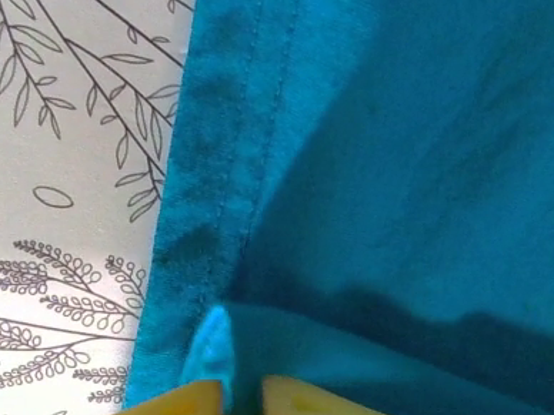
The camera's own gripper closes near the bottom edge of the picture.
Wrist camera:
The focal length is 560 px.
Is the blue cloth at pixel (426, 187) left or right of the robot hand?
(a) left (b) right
(b) right
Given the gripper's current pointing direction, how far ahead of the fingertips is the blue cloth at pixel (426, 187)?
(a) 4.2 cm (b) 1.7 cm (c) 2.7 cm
(a) 4.2 cm
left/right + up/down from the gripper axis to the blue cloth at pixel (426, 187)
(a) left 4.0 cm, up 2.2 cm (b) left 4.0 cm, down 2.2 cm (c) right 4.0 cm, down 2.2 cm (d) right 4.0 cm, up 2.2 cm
(d) right 4.0 cm, up 2.2 cm
